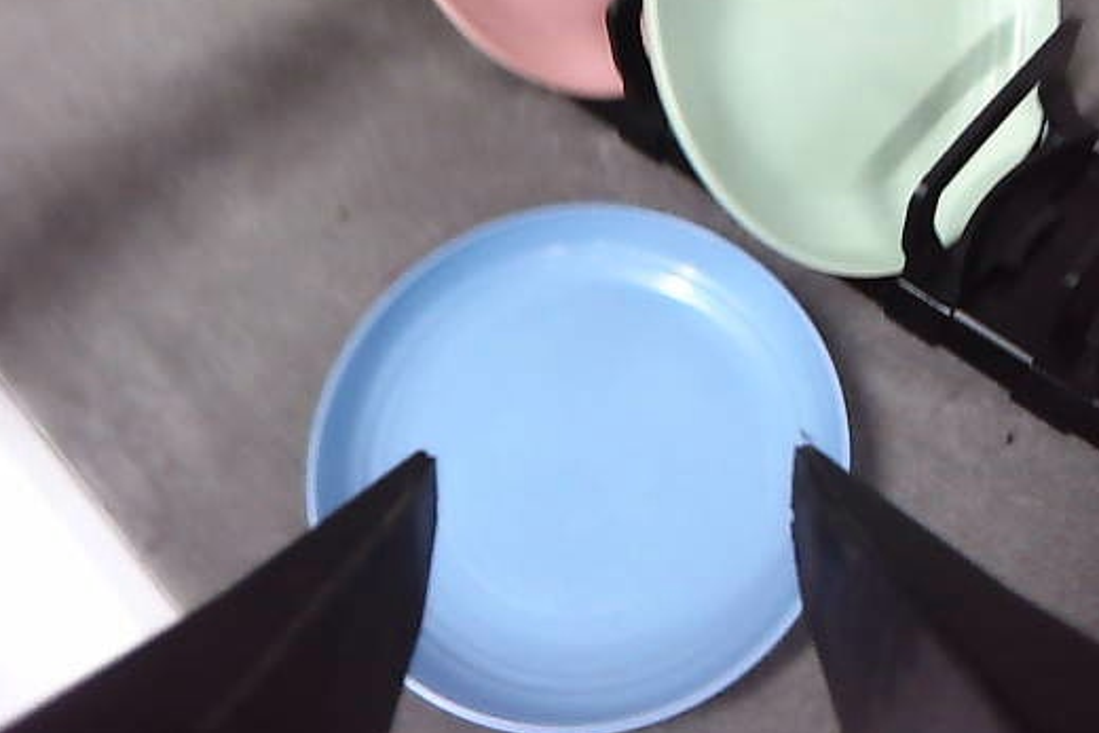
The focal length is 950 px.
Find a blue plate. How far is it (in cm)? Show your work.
Location: (582, 457)
Endpoints: (453, 239), (720, 692)
Apparent size = √((720 - 453)² + (692 - 239)²) = 526 px
True size ≈ 20.2 cm
Depth = focal length × true size / apparent size = 950 × 20.2 / 526 = 36.5 cm
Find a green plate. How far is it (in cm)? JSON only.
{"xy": [846, 3], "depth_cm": 38.2}
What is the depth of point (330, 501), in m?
0.355
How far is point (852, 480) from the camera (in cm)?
10.9
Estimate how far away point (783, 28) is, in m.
0.368
